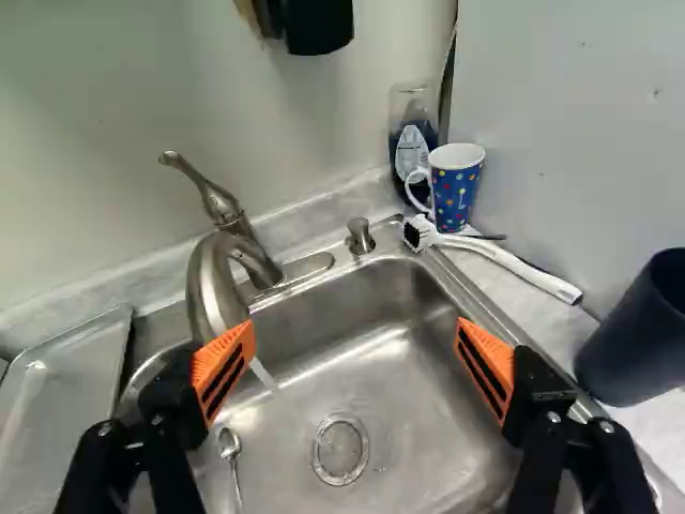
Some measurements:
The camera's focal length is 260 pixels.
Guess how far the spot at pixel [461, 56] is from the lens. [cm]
39.6
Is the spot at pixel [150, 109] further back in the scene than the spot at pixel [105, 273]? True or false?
false
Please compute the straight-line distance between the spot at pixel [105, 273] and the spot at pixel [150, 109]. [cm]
30.3
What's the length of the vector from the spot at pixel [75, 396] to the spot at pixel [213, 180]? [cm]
41.0
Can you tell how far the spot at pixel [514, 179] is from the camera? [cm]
39.2
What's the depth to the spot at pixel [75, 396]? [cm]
39.0
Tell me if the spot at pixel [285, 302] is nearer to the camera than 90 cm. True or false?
true
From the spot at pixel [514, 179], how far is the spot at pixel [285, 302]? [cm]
43.2
